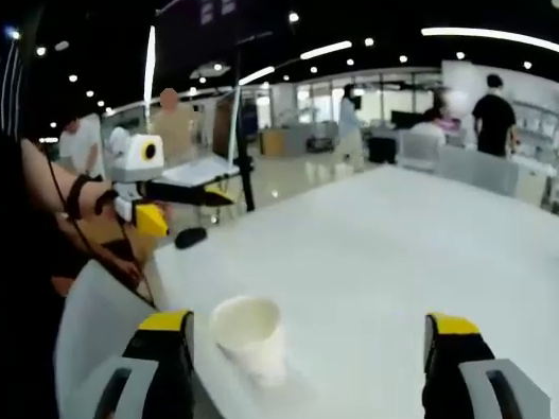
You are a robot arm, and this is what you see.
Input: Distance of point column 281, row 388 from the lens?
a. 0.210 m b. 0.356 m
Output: a
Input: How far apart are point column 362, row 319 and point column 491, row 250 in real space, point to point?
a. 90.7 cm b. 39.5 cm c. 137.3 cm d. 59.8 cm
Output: b
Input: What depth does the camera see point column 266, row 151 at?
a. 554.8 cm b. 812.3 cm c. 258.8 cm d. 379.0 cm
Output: a
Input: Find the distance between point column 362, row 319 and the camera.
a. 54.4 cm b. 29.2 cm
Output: b
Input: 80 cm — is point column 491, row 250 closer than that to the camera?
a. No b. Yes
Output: b
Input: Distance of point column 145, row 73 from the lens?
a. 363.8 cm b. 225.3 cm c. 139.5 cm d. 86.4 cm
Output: a
